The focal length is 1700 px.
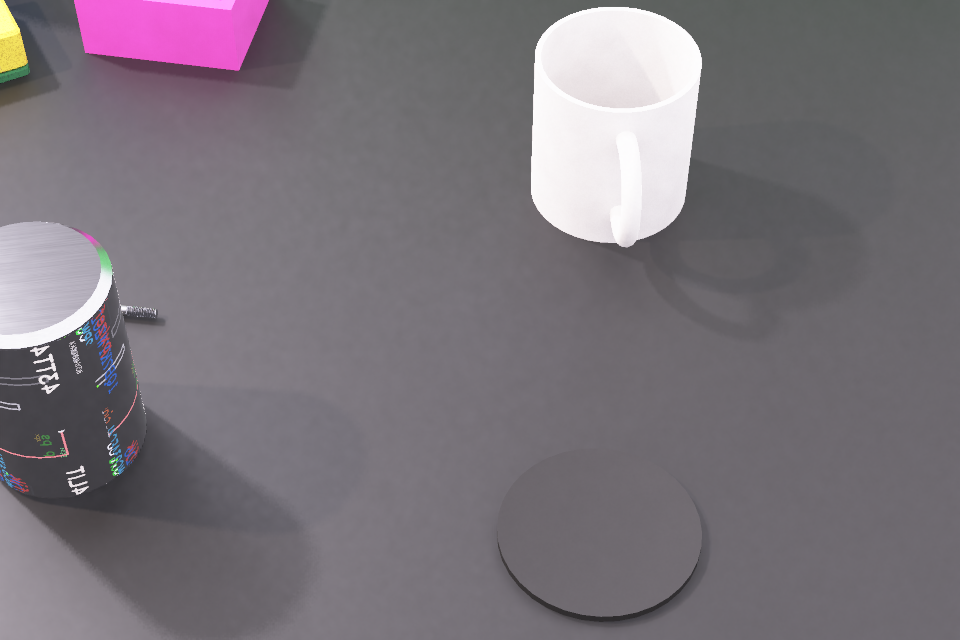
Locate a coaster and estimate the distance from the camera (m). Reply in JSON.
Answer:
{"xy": [599, 534], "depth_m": 0.755}

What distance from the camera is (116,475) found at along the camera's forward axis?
2.540 ft

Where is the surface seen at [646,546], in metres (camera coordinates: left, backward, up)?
(-0.073, -0.751, -0.100)

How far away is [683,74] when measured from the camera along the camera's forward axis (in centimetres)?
87.2

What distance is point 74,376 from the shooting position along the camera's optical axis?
71.6 cm

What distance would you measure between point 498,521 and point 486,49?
33.9cm

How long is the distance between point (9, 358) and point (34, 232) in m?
0.064

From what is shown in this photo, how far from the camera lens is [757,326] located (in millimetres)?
844

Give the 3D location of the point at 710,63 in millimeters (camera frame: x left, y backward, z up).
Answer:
(-133, -982, 148)

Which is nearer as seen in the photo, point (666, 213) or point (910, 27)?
point (666, 213)

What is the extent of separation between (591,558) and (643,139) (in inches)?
8.42

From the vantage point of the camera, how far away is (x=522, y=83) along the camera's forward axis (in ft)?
3.182

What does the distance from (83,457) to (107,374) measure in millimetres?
45

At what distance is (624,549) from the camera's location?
2.459 feet

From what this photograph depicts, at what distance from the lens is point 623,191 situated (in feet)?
2.675

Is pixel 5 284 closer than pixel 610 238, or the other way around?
pixel 5 284

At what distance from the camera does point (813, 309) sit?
85.2 cm

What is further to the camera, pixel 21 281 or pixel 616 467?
pixel 616 467
